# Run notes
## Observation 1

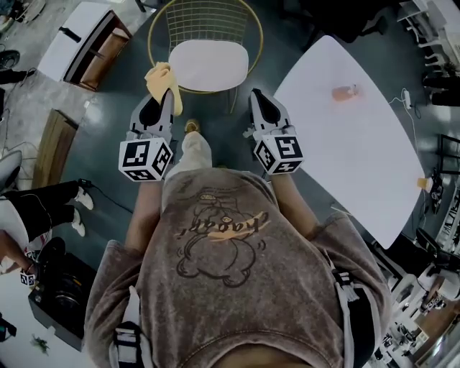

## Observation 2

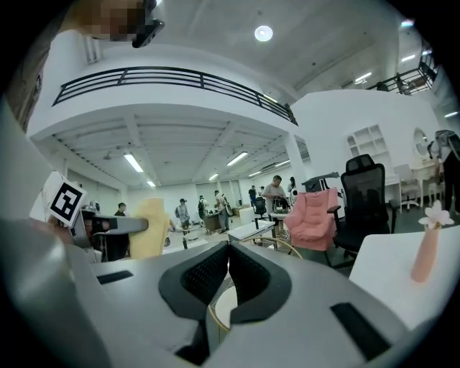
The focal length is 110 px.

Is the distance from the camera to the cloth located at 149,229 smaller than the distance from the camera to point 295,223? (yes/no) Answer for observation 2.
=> Yes.
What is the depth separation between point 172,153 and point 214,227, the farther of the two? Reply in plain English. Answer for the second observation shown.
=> Relative to the camera, point 214,227 is deeper than point 172,153 by 1.21 m.
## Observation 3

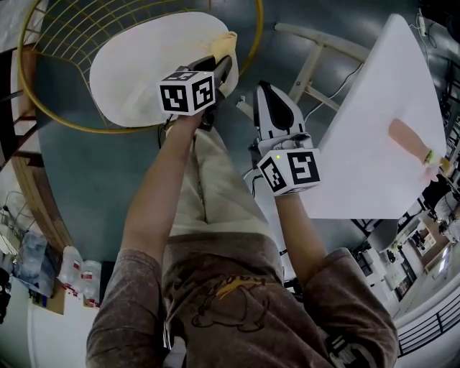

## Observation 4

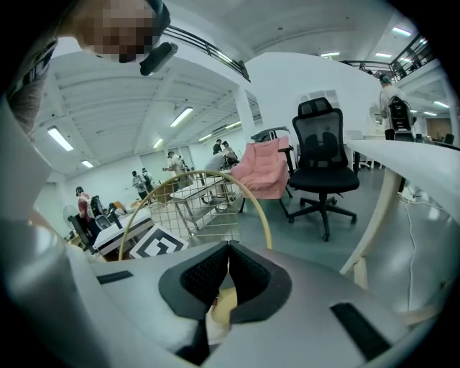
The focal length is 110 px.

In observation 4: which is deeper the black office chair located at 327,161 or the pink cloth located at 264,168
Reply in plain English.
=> Of the black office chair located at 327,161 and the pink cloth located at 264,168, the one farther from the camera is the pink cloth.
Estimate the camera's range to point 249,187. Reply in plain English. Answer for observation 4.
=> The range from the camera to point 249,187 is 1.20 m.
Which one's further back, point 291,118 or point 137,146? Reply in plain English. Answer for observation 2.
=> Of point 291,118 and point 137,146, the more distant from the viewpoint is point 291,118.
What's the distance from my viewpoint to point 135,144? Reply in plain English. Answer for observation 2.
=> The camera sees point 135,144 at a depth of 1.72 m.
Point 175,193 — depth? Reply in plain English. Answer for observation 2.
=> In camera coordinates, point 175,193 has a depth of 5.40 m.
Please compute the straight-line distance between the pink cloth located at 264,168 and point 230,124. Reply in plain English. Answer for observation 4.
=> From the pink cloth located at 264,168 to point 230,124 it is 4.31 m.
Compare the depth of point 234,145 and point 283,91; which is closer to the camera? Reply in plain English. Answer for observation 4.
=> Out of point 234,145 and point 283,91, closest to the camera is point 283,91.
